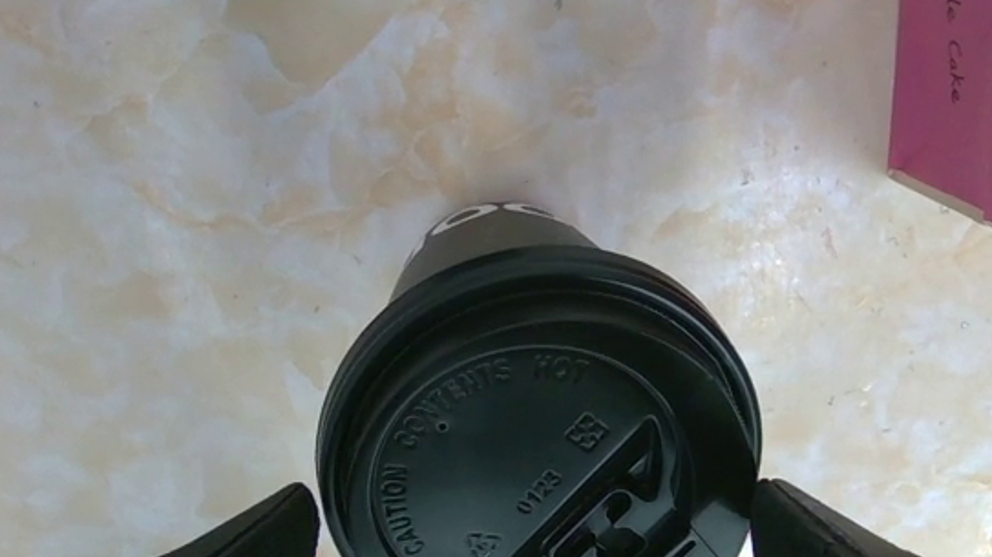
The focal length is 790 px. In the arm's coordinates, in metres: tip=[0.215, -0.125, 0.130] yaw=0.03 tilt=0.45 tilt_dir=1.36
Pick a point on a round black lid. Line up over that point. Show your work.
Round black lid: pixel (539, 444)
Where the gripper would land: (533, 500)
Error right in the image ~ 0.000 m
Error up in the image ~ 0.018 m
Image right, in the arm's axes = (cos(yaw), sin(yaw)) = (cos(0.03), sin(0.03)) = (1.000, 0.030)
Image up, in the arm's axes = (-sin(yaw), cos(yaw)) = (-0.030, 1.000)
Move = error right * image right + error up * image up = 0.000 * (1.000, 0.030) + 0.018 * (-0.030, 1.000) = (-0.001, 0.018) m
Target = tip + move = (0.215, -0.125) + (-0.001, 0.018) = (0.214, -0.107) m
Length of the move = sqrt((-0.001)**2 + 0.018**2) = 0.018 m
Lined up before moving (within 0.02 m)? 0.018 < 0.02, so yes
